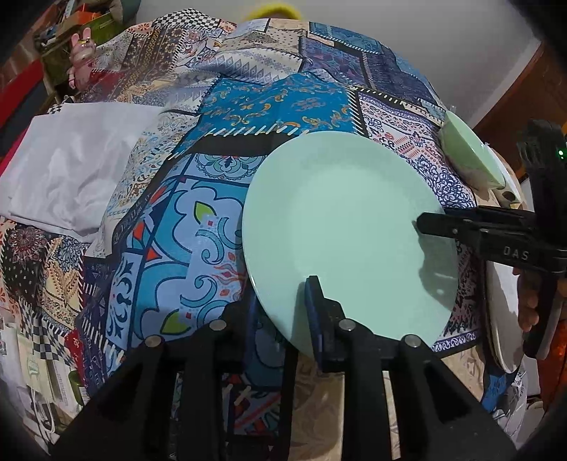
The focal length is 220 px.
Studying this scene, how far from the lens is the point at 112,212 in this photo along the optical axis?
177 mm

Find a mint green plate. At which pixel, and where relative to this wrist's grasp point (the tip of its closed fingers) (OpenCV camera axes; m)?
(340, 227), offset (0.039, -0.036, 0.015)

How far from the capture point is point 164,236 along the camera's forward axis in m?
0.125

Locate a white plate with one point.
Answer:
(503, 312)

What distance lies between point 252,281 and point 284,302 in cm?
2.0

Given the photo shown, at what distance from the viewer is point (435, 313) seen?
0.130 metres

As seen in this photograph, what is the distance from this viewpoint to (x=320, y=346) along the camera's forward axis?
0.070m

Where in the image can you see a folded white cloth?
[74,167]

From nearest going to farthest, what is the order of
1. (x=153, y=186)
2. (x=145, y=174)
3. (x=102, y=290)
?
(x=102, y=290), (x=153, y=186), (x=145, y=174)

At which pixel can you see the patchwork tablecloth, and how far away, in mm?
(220, 117), 219 mm

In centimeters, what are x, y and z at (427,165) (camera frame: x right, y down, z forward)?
(17.7, -7.8, 21.8)

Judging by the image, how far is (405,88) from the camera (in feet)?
1.412

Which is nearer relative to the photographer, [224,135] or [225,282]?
[225,282]

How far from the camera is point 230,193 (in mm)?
148

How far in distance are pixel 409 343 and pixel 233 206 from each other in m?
0.126

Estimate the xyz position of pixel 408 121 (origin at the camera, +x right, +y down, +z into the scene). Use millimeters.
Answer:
(182, -157, 252)

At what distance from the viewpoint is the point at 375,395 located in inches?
1.71

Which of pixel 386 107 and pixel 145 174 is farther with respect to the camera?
pixel 386 107

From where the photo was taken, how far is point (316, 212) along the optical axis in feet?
0.470

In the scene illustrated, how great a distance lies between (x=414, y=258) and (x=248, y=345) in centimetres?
14.3

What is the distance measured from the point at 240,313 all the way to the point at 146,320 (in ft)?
0.210
